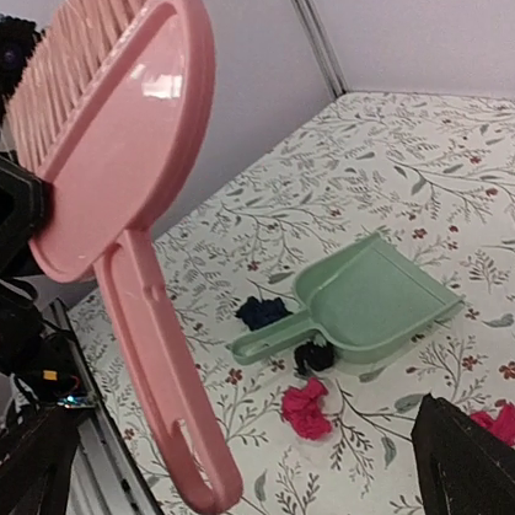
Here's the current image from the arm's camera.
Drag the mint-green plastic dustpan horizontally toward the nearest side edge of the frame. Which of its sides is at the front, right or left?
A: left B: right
B

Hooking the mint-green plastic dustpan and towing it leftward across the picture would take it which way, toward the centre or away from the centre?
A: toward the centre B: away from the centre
A

